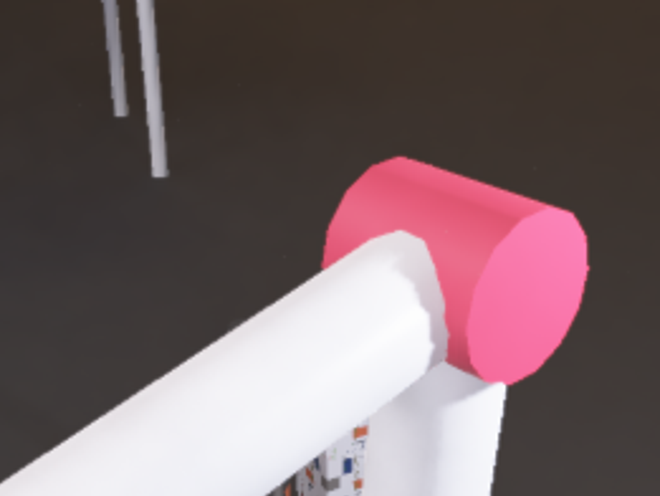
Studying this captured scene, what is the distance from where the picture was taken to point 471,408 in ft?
2.28

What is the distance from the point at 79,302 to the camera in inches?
75.31

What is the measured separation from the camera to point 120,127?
2639 mm

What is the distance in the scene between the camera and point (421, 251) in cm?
65.5

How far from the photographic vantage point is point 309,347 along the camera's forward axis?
0.60m

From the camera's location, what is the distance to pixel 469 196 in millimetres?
670

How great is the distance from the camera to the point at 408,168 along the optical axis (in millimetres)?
709

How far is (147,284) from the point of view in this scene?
1.96 meters
